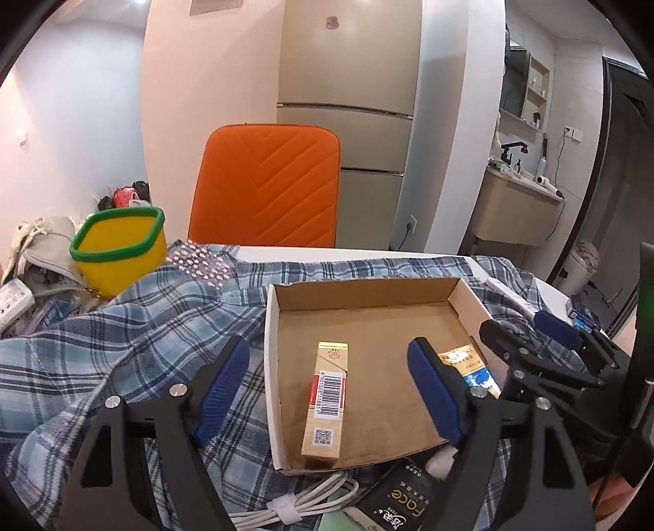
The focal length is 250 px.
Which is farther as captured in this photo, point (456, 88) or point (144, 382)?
point (456, 88)

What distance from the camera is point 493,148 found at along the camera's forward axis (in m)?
0.940

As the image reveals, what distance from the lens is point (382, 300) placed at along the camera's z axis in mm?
290

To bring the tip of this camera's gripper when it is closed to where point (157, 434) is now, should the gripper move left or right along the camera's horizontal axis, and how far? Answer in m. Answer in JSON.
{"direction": "left", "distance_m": 0.048}

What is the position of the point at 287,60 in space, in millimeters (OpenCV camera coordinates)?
(-133, -730, 625)

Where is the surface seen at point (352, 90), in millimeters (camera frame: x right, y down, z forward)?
(94, -646, 714)

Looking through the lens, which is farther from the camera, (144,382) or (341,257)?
(341,257)

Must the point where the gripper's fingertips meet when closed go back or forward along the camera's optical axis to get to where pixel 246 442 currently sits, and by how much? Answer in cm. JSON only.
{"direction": "forward", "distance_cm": 3.0}

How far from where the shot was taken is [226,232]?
1.885ft

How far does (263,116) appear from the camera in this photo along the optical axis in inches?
45.31

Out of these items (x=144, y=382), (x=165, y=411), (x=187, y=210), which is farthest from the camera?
(x=187, y=210)

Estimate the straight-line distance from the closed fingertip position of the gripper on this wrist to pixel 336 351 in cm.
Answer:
5.2

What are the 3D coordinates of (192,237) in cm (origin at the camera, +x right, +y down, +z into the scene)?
(-34.5, -9.3, 58.3)

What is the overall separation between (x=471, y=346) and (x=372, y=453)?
0.152 meters

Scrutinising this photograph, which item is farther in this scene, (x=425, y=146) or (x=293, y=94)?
(x=425, y=146)

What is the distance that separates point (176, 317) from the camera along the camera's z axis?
0.678 ft

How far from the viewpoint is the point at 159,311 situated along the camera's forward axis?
212 millimetres

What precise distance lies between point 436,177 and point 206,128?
4.182 ft

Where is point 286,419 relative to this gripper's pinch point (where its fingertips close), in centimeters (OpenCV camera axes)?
(-3.2, 8.6, 5.0)

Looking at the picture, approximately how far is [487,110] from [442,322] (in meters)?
1.144

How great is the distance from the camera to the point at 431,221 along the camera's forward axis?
1.172 metres

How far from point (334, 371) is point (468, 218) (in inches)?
51.09

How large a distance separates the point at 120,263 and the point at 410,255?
1.392 feet

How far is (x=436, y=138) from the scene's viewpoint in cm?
104.8

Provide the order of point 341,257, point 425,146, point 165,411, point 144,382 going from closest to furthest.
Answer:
point 165,411
point 144,382
point 341,257
point 425,146

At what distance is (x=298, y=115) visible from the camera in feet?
2.495

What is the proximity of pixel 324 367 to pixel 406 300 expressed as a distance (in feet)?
0.547
